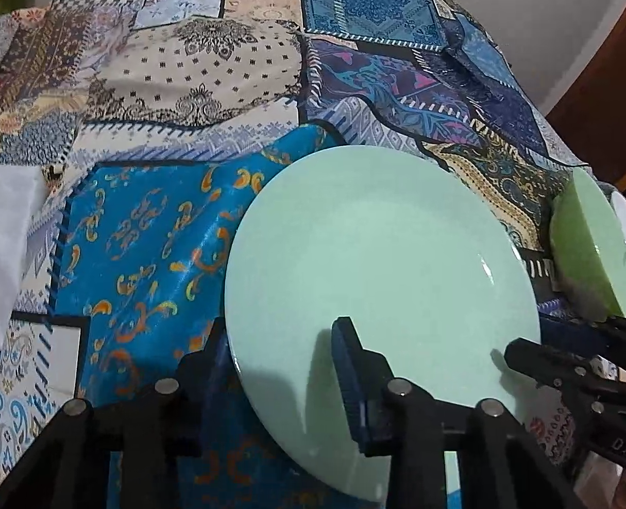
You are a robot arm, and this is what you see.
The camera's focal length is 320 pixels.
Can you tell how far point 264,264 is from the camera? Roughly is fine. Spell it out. Thirteen centimetres.
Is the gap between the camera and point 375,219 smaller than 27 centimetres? Yes.
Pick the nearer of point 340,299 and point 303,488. Point 303,488.
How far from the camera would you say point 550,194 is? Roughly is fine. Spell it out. Twenty-two centimetres.
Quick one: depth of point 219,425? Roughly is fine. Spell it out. Ten centimetres.
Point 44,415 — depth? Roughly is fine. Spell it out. Eleven centimetres.
